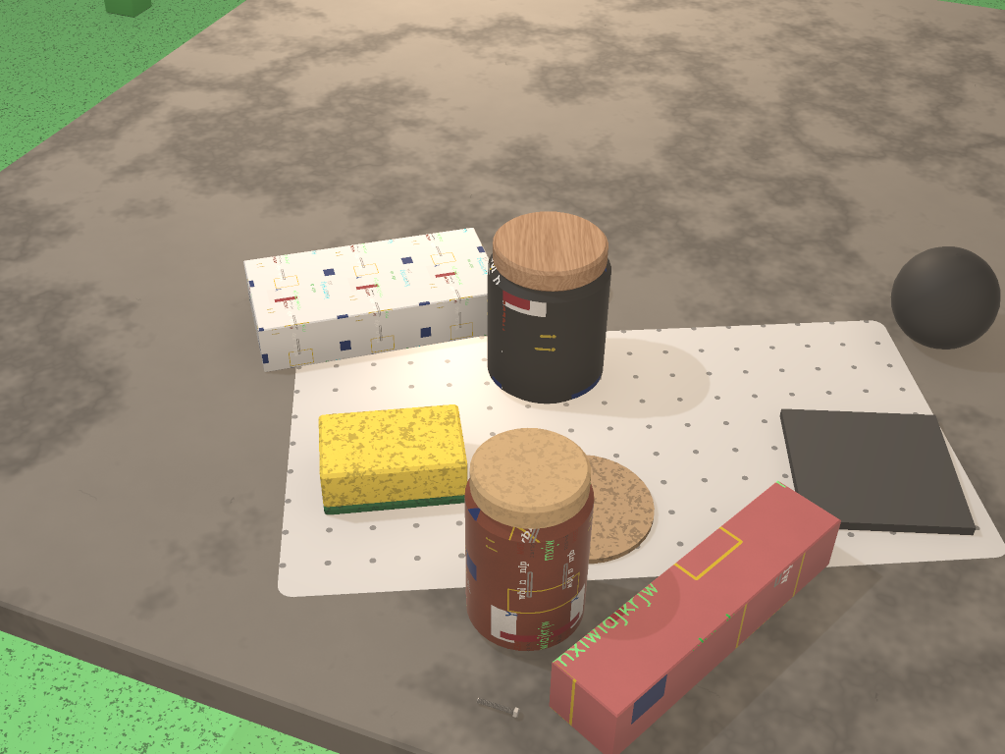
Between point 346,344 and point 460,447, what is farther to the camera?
point 346,344

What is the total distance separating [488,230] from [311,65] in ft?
1.164

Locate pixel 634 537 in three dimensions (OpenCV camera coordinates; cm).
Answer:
(7.8, 9.4, 68.5)

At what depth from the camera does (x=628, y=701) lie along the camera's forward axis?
558mm

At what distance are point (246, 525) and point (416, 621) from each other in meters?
0.127

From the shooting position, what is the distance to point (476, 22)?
4.164 ft

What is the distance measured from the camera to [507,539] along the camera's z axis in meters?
0.567

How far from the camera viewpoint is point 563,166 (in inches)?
40.52

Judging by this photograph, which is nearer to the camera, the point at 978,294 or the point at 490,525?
the point at 490,525

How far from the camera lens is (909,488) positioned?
71.6 centimetres

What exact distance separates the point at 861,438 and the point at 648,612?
0.232 meters

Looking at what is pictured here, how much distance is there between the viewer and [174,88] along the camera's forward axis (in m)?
1.137

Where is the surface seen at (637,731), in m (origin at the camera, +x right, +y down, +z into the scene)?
(0.067, 0.177, 0.581)

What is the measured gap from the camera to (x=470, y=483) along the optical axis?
578 mm

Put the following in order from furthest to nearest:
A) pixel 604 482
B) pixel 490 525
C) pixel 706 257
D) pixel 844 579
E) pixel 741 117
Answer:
pixel 741 117
pixel 706 257
pixel 604 482
pixel 844 579
pixel 490 525

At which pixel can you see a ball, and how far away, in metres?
(945, 297), 0.786 metres

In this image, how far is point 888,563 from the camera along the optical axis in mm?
678

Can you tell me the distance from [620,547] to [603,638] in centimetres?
10.0
